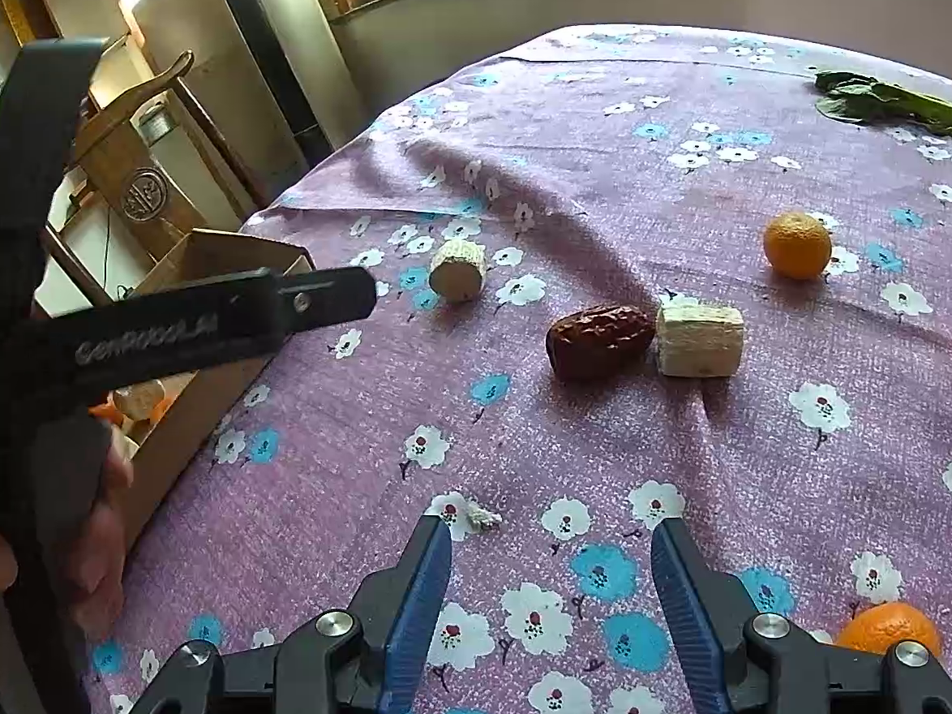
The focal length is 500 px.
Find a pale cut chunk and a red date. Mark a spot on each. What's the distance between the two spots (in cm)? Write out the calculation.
Pale cut chunk: at (700, 340), depth ≈ 18.0 cm
Red date: at (601, 342), depth ≈ 19.6 cm
Difference in the image plane ≈ 3.6 cm
Depth difference = 19.6 - 18.0 = 1.6 cm
Total distance = sqrt(difference in the image plane^2 + depth difference^2) = sqrt(3.6^2 + 1.6^2) = 3.9 cm
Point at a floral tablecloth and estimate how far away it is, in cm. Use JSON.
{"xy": [718, 488], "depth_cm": 16.0}
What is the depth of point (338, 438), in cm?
22.4
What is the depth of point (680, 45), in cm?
46.1
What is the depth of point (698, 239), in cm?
24.5
